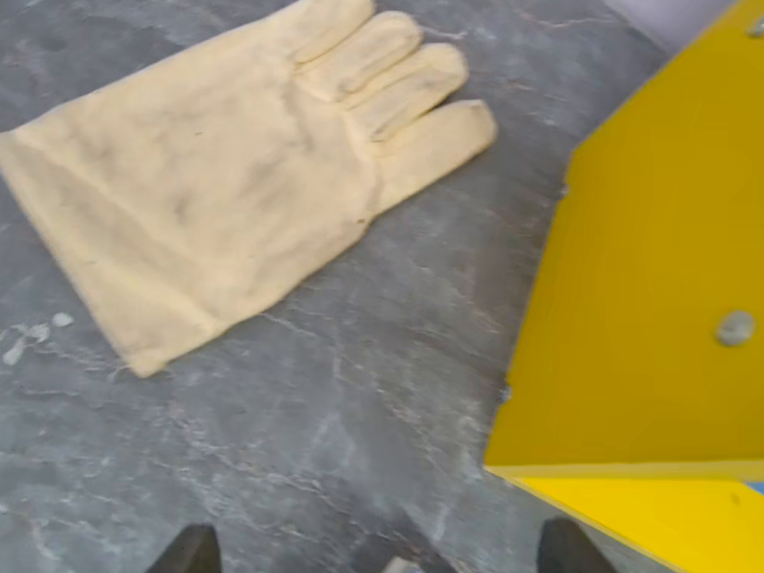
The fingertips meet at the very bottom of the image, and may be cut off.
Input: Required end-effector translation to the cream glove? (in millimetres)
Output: 68 mm left; 3 mm up; 194 mm forward
